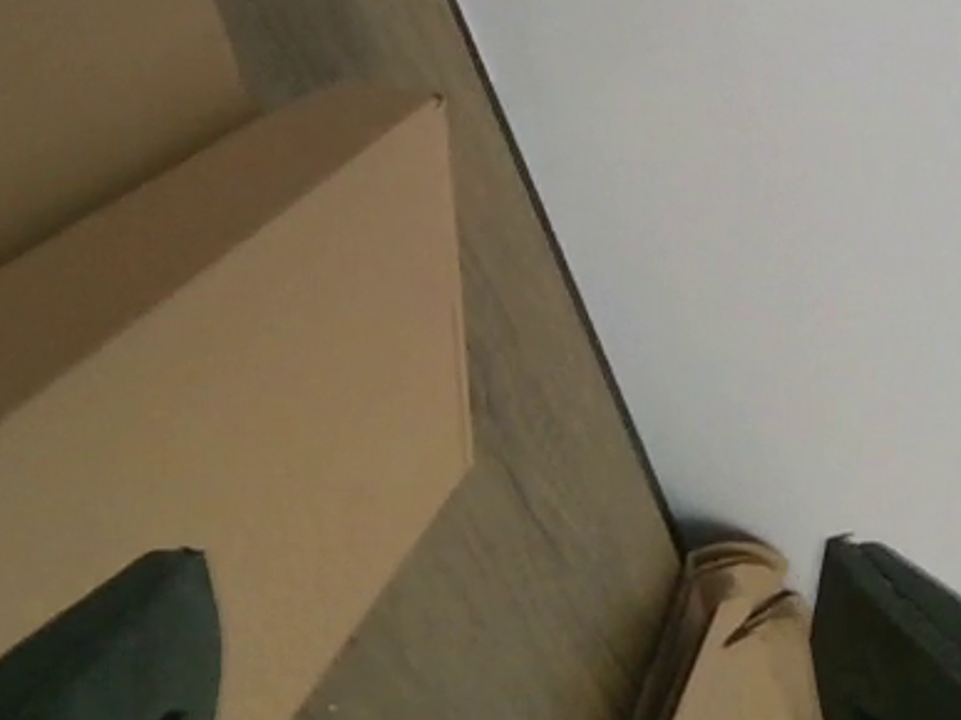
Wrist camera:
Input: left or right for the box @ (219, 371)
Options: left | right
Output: left
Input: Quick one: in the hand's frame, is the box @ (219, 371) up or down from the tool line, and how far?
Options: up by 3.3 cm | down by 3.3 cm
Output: down by 3.3 cm
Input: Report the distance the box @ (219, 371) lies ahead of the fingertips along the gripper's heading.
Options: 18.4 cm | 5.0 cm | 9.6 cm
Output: 9.6 cm
